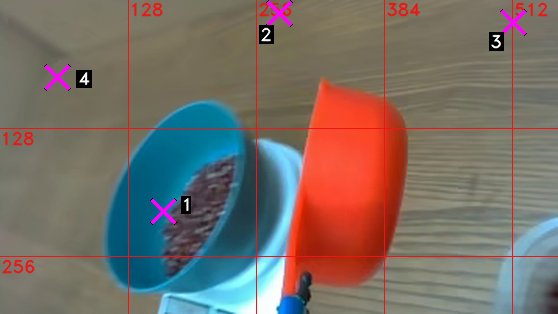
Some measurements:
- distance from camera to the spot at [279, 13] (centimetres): 63.1
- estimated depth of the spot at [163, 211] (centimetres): 49.5
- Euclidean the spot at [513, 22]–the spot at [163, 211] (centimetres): 35.2
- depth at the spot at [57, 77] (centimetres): 105.8
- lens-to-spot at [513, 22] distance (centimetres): 40.3
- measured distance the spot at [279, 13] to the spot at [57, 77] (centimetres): 61.9
